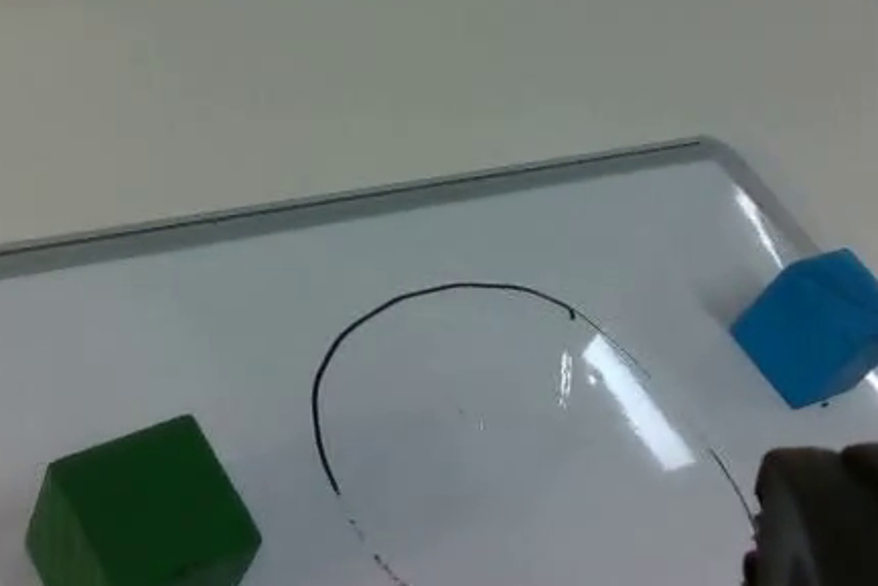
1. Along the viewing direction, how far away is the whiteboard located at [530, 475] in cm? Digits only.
50.5
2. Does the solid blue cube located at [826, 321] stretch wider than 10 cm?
Nope
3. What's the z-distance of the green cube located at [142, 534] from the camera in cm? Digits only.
36.6
